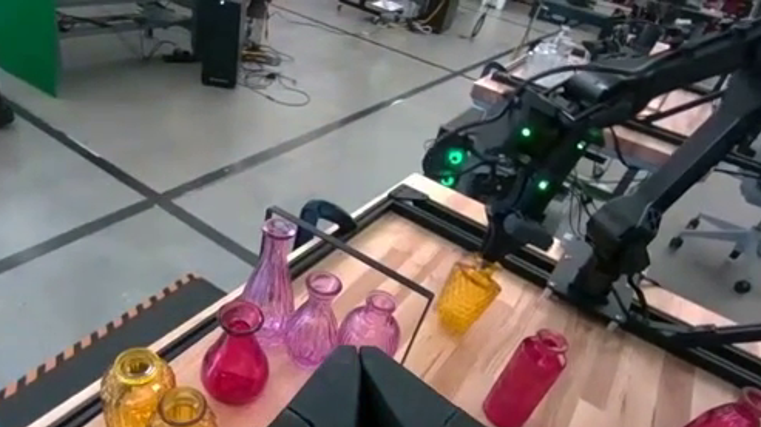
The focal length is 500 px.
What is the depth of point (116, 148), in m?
2.623
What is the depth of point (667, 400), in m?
0.683
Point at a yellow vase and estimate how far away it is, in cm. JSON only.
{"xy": [139, 378], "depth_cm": 39.9}
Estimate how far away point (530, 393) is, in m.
0.552
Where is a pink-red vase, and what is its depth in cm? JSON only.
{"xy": [537, 363], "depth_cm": 52.9}
